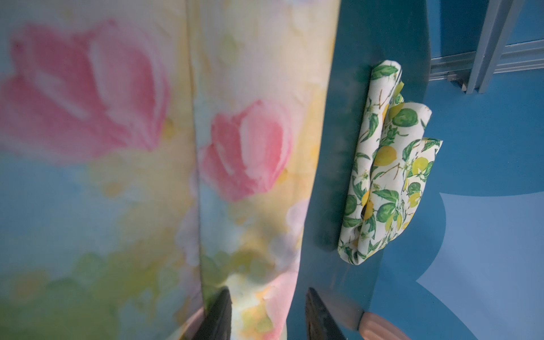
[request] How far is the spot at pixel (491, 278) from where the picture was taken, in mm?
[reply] 398 mm.
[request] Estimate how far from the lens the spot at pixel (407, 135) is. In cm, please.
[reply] Depth: 18.1 cm.
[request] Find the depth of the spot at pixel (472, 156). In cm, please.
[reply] Its depth is about 40.6 cm.
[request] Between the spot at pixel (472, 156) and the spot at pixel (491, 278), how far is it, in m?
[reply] Looks like 0.241 m.
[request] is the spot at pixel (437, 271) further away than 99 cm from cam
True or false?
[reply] false
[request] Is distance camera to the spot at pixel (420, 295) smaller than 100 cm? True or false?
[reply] true
